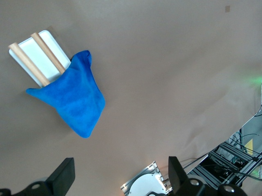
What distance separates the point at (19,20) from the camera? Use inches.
14.8
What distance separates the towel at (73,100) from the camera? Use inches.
14.1
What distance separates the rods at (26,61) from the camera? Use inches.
11.6
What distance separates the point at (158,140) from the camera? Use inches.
27.4
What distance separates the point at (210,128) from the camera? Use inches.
33.3
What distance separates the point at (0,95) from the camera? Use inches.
15.8
